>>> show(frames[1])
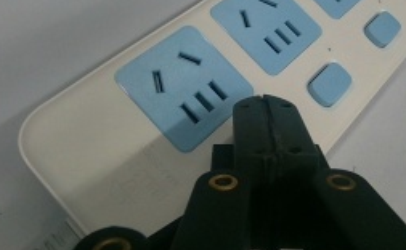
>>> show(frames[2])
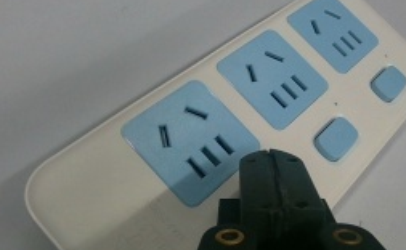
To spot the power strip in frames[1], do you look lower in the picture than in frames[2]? No
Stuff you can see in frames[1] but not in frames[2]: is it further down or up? Down
